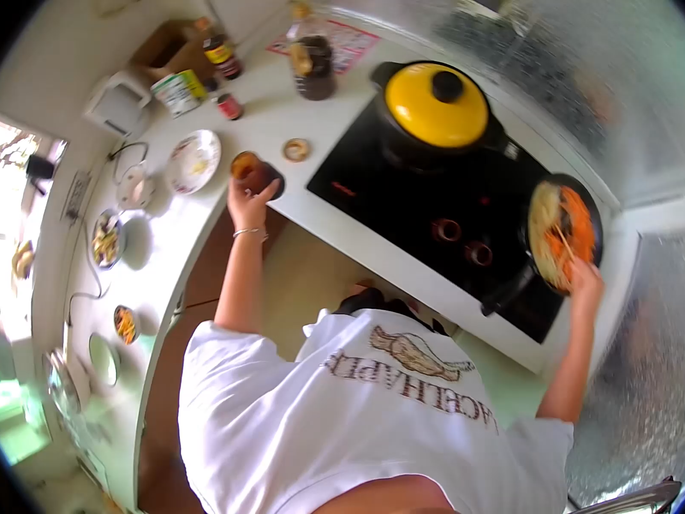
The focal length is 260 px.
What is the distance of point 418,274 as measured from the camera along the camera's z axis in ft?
1.80

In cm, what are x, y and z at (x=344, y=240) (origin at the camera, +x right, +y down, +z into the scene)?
(0.4, -3.4, 55.5)

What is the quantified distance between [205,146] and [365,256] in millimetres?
468

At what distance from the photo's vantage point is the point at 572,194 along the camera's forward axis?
1.419 ft

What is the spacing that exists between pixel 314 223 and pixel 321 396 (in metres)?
0.40

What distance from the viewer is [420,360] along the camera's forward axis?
318mm

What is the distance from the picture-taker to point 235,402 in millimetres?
195

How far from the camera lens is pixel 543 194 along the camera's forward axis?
43.5 centimetres

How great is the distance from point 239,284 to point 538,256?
1.888 feet

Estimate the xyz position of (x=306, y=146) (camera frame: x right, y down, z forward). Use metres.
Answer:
(-0.086, -0.253, 0.566)

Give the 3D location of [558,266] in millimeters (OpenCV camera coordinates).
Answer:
(475, 20, 438)

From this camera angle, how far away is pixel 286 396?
8.11 inches

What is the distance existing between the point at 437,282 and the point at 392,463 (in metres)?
0.43

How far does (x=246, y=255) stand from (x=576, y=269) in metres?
0.55

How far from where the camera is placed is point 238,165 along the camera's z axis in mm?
387

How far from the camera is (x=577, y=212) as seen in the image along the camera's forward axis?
0.43 meters

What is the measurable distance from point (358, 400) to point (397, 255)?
373mm

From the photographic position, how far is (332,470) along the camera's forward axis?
14.8 centimetres
